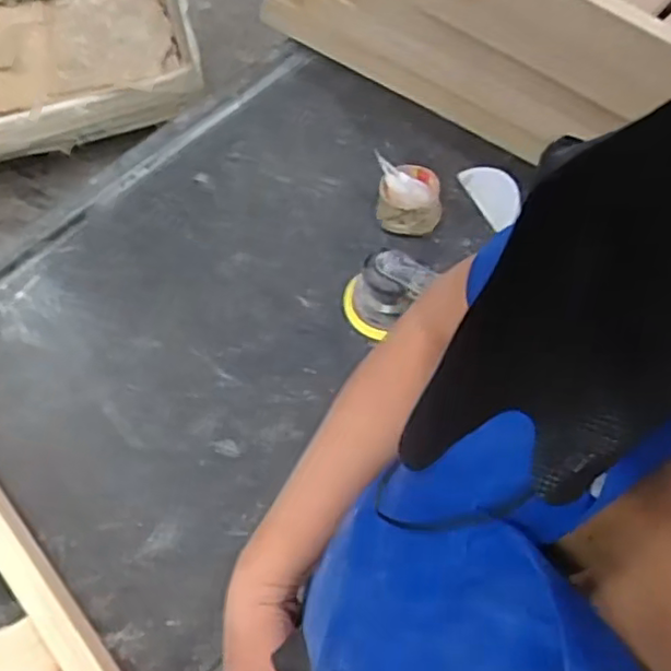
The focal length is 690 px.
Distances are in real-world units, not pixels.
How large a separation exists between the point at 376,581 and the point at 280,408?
547mm

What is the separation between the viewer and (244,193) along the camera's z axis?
3.439ft

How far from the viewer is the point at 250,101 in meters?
1.144

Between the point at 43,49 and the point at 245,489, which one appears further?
the point at 43,49

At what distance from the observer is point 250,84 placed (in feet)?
3.826

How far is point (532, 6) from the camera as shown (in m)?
0.816

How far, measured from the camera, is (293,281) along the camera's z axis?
0.951 meters

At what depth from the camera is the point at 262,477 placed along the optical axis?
0.828 meters

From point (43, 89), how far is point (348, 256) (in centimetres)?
133.2

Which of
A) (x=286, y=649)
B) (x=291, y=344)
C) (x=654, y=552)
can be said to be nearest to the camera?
(x=654, y=552)

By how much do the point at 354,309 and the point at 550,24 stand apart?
0.414 metres

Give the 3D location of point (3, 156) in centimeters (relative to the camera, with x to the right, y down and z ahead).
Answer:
(-88.5, -47.7, 184.3)

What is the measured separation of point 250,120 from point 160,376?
0.466m

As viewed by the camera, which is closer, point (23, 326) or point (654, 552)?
point (654, 552)

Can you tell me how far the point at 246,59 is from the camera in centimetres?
211.4

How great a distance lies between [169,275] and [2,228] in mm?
1272

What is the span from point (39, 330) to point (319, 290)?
1.255 feet

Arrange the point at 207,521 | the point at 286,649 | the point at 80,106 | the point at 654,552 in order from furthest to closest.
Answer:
the point at 80,106
the point at 207,521
the point at 286,649
the point at 654,552

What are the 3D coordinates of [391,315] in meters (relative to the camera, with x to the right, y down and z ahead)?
(0.074, -0.027, 0.906)

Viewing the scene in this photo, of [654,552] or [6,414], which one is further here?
[6,414]

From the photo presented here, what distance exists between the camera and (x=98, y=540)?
0.796 m

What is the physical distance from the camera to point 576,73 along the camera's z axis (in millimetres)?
852

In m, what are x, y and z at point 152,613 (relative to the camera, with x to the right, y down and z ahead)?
(-0.199, 0.302, 0.749)
